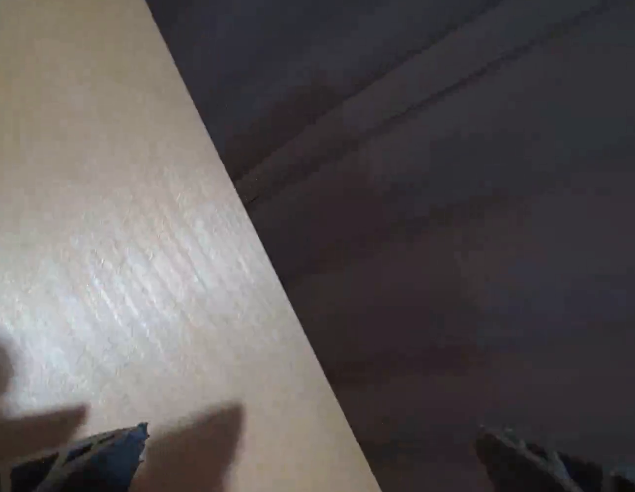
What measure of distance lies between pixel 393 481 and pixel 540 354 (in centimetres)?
52.4

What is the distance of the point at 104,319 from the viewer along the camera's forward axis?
205 mm

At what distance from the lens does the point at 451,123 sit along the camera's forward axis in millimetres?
716

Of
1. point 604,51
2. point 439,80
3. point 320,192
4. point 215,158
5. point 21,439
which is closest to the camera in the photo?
point 21,439

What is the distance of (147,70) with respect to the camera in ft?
0.845

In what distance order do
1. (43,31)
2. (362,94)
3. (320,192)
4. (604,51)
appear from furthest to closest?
(320,192)
(362,94)
(604,51)
(43,31)

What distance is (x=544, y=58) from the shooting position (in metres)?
0.610

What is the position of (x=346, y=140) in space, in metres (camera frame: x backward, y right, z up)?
(-0.842, 0.049, 0.185)

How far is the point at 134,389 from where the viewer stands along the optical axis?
205 millimetres

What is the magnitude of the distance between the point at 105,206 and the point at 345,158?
66.9 centimetres

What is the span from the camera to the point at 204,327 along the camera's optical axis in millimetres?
239

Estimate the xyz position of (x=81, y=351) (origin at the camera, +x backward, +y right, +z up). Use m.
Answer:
(-0.195, -0.100, -0.043)

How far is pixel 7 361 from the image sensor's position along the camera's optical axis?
0.174 meters

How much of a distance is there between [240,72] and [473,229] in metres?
0.531

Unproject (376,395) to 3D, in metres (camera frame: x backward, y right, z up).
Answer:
(-0.997, 0.128, -0.317)

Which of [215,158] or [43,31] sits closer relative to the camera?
[43,31]

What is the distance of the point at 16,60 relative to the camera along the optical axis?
0.208 m

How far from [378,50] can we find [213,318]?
0.629 metres

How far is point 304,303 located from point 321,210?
9.05 inches

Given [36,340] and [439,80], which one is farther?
[439,80]

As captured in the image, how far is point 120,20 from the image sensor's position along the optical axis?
0.831ft

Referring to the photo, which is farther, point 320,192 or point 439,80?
point 320,192

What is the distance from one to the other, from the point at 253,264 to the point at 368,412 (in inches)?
33.43
